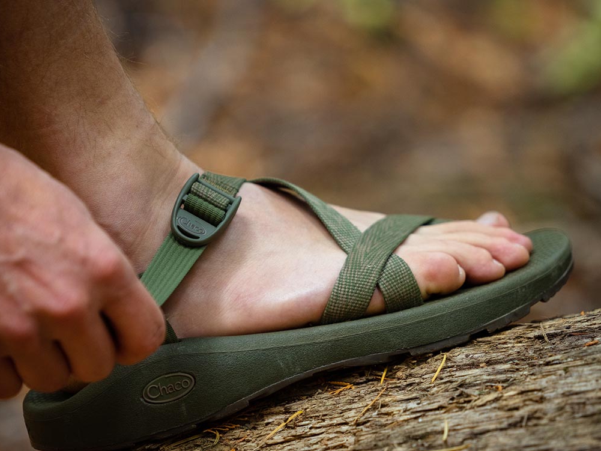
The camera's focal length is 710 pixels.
- What's the depth to the green sandal at <279, 354>? I need it in cm. Round it. Write numbers in words.
- thirty-four centimetres
- Please report the distance between the lens and the strap buckle. I need it in cm. Round it. Write numbers in words.
- thirty-six centimetres
- Report the point-to-point distance between the green sandal at <279, 354> and the ankle strap at <191, 233>. I need it in cm. Round it. Write numbers in words.
- seven centimetres
- How far into the scene is the ankle strap at <191, 233>, counting from the camera? I need it in cm. Round it. Write numbers in words.
- thirty-five centimetres
- Tell me the distance from the viewpoint to the point at <266, 253>. I need it in cm. Round it. Write numbers in words.
- thirty-seven centimetres
- What's the depth of the point at <251, 213> in this frame? I need it in cm. Round it. Write numbers in words.
- thirty-nine centimetres
